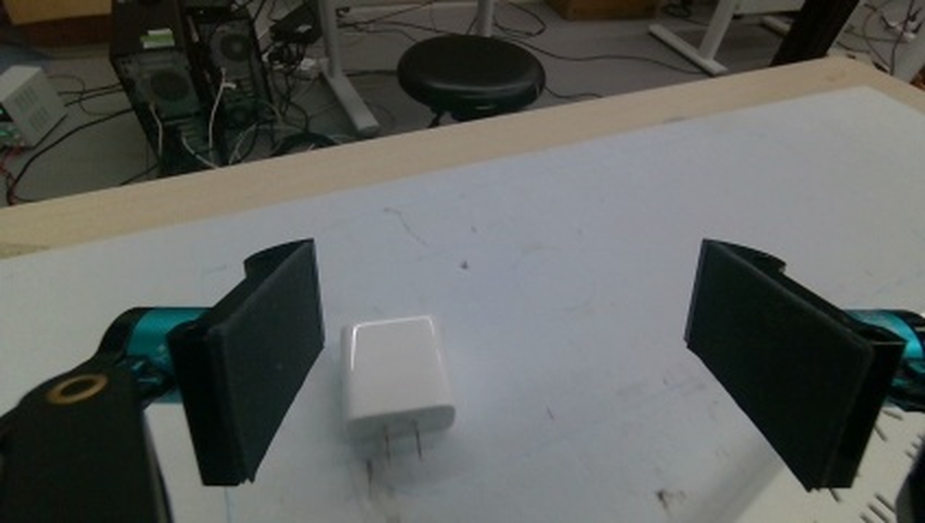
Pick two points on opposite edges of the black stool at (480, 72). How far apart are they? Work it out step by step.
True size ~ 28.2 cm
Opposite edges: (402, 89), (534, 62)
Size in the image = sqrt((534 - 402)**2 + (89 - 62)**2) = 135 px
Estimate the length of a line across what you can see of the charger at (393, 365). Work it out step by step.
True size ~ 5.1 cm
Opposite edges: (388, 322), (401, 434)
Size in the image = sqrt((401 - 388)**2 + (434 - 322)**2) = 113 px
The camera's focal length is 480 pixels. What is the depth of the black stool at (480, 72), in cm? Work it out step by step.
Distance = focal length * true size / size in the image = 480 * 28.2 / 135 = 100.3 cm
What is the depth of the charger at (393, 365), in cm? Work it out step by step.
Distance = focal length * true size / size in the image = 480 * 5.1 / 113 = 21.7 cm
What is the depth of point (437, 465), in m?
0.21
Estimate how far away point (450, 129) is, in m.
0.41
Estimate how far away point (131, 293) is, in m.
0.26
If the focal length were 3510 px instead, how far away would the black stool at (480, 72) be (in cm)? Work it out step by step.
Distance = focal length * true size / size in the image = 3510 * 28.2 / 135 = 733.2 cm
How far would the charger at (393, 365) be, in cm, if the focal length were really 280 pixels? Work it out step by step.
Distance = focal length * true size / size in the image = 280 * 5.1 / 113 = 12.6 cm
